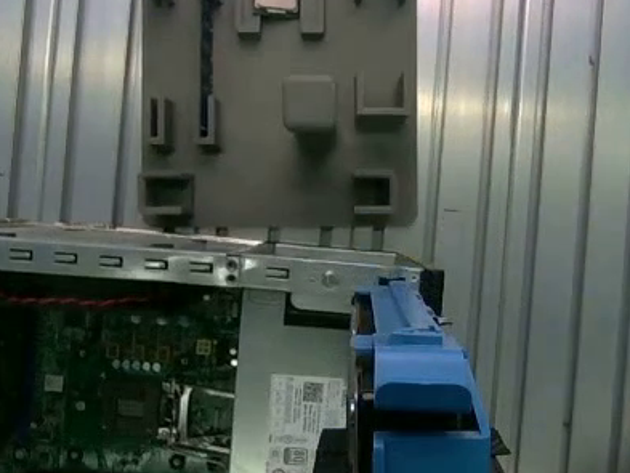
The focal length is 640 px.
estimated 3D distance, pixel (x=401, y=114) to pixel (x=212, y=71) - 15 cm
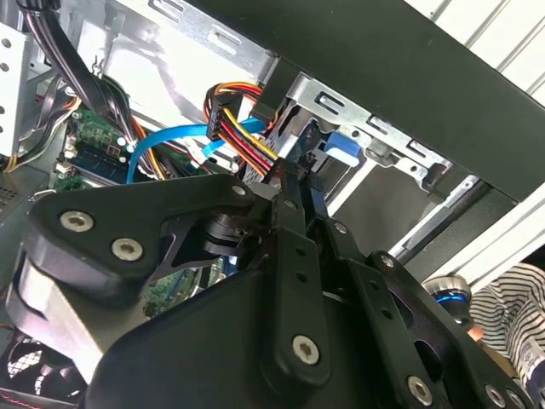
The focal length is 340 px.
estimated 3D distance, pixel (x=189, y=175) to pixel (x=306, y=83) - 17 cm
